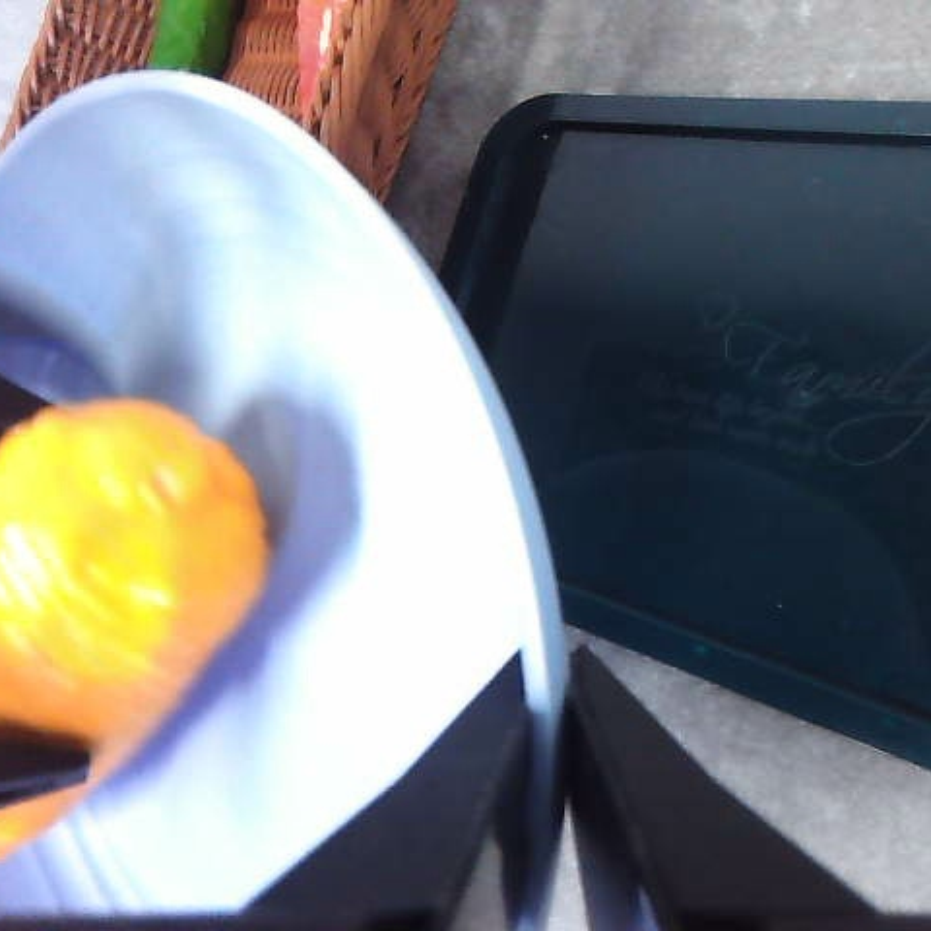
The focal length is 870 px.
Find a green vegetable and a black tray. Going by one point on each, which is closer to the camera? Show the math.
Green vegetable: pixel (194, 30), depth ≈ 36.5 cm
Black tray: pixel (819, 353), depth ≈ 23.7 cm
Comparison: 23.7 < 36.5
Closer: black tray
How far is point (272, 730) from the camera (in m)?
0.156
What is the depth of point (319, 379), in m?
0.151
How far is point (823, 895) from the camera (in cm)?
6.6
